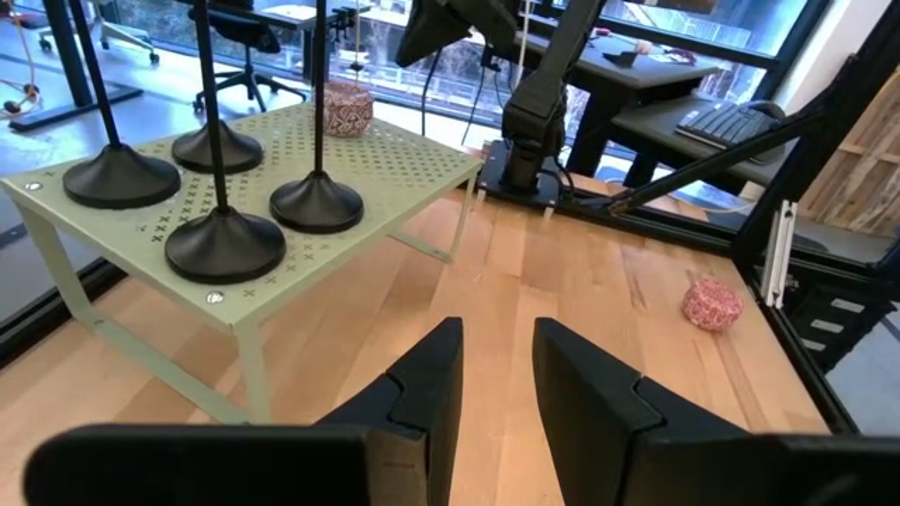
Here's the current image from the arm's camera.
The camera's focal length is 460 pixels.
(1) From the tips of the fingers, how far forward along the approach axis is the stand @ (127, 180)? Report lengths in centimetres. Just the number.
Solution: 21.0
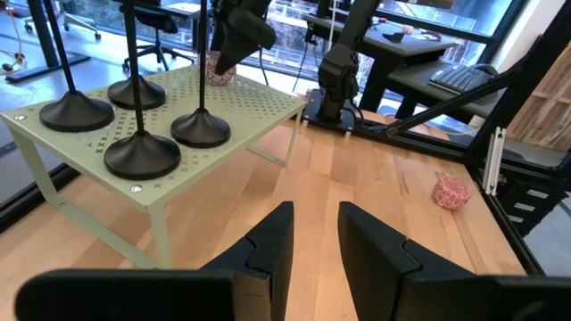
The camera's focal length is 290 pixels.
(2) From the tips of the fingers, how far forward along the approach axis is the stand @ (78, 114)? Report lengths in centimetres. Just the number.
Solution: 20.9
